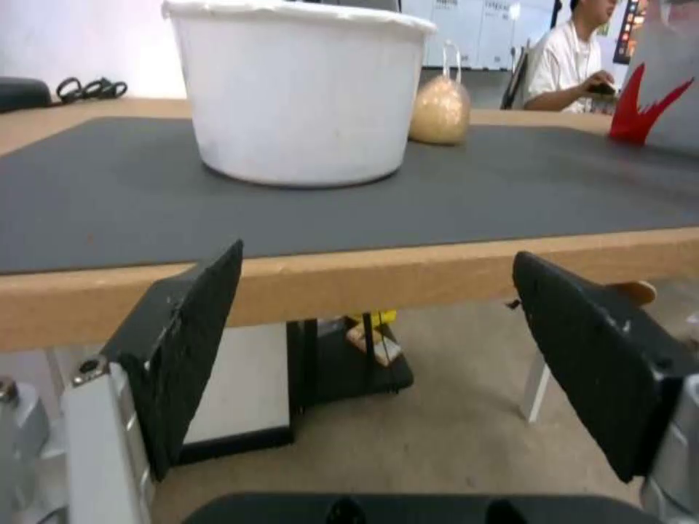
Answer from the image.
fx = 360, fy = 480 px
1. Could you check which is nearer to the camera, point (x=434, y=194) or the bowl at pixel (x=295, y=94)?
The bowl at pixel (x=295, y=94) is closer to the camera.
